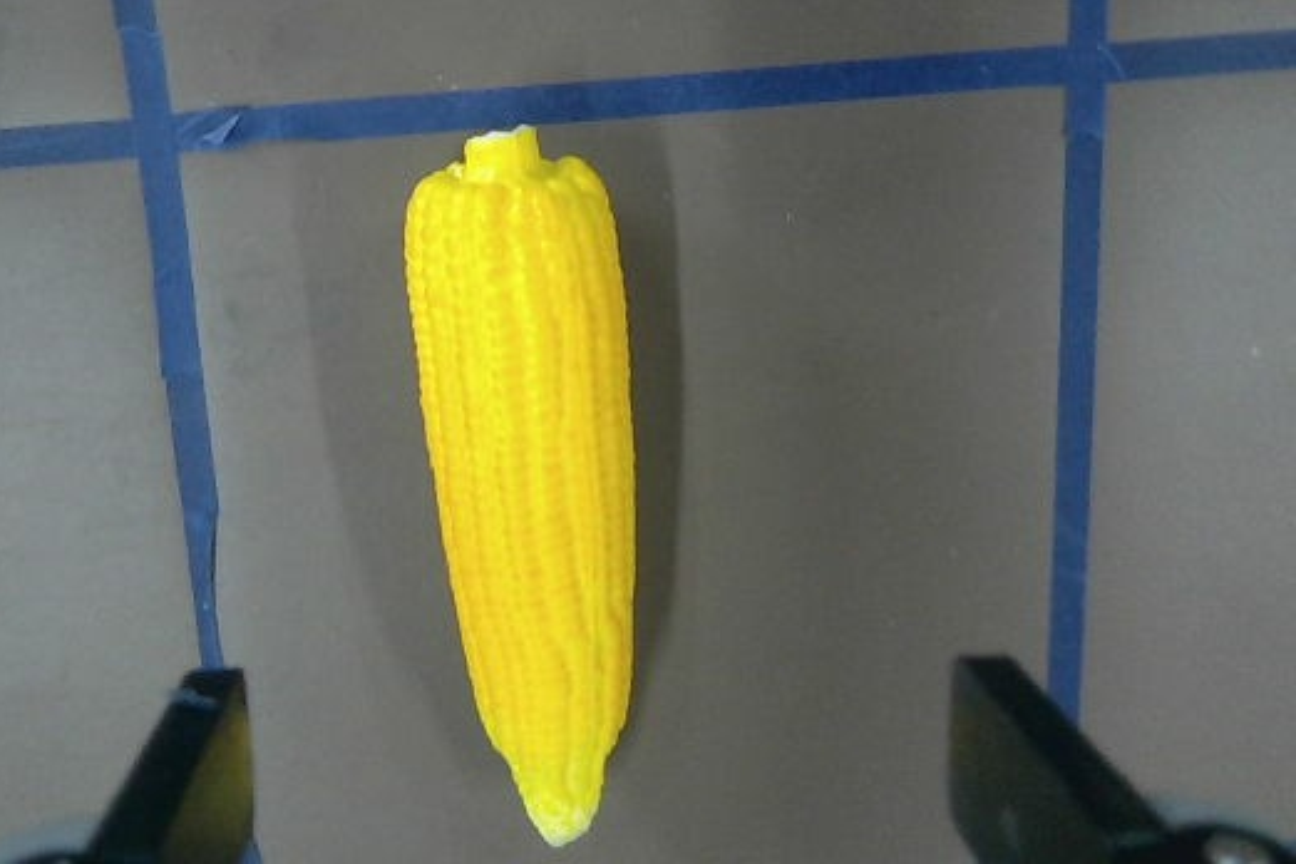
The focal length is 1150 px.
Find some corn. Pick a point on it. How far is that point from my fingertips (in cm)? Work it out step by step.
Where the fingertips would meet: at (592, 687), depth ≈ 16.0 cm
Corn: at (515, 274), depth ≈ 25.5 cm
Forward = object depth - fingertip depth = 25.5 - 16.0 = 9.5 cm
Right of the fingertips ≈ -1.0 cm
Down from the fingertips ≈ -5.7 cm
Total distance = sqrt(forward^2 + right^2 + down^2) = sqrt(9.5^2 + (-1.0)^2 + (-5.7)^2) = 11.1 cm
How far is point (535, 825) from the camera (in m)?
0.306
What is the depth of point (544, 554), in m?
0.271
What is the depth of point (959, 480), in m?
0.313
